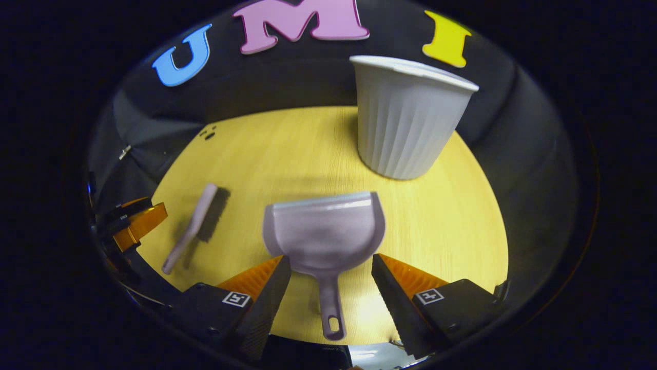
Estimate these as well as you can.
Going by depth from the camera, is point 440,193 the nearer one relative to point 328,114? (yes/no)
yes
Tell me if point 418,91 is beyond 5.3 cm from the camera. (yes/no)
yes
How far back from the lens is point 358,189? (in centimetres) Tell me briefly.
29.1 cm.
I'm wondering how far point 307,161 is from point 358,189. (in centimetres) Answer in a sentence.
They're about 13.4 cm apart.
Give me the range from the camera to point 307,161. (in centimetres) Answer in a sentence.
The depth is 34.8 cm.
Estimate the camera's range to point 328,144. (in centimetres) Tell me briefly.
About 37.4 cm from the camera.
Say the depth of point 335,172. (in centimetres) Tell me briefly.
Maybe 32.1 cm.
